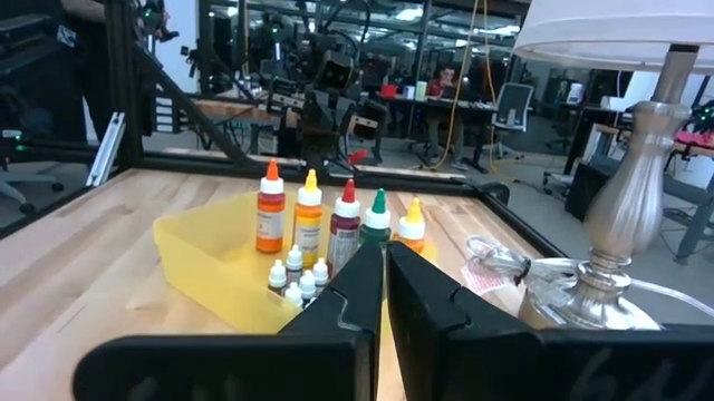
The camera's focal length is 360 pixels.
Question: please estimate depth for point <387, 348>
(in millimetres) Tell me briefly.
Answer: The camera sees point <387, 348> at a depth of 334 mm.

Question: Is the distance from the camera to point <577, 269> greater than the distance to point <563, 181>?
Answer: no

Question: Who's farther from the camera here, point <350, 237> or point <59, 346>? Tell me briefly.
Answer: Ranking point <350, 237> and point <59, 346> by depth, the farther comes out as point <350, 237>.

